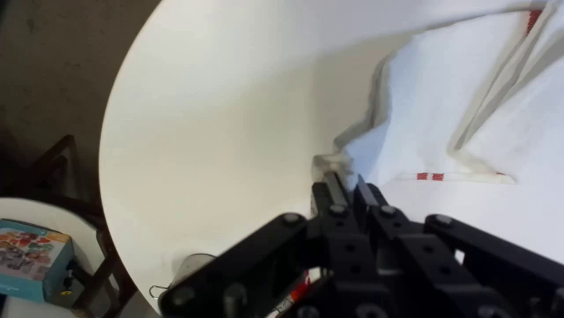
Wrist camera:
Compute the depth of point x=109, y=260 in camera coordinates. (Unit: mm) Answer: 1110
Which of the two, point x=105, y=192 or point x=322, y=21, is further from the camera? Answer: point x=105, y=192
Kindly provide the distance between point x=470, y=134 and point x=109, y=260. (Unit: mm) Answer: 1177
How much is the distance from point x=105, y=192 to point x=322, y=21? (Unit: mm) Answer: 384
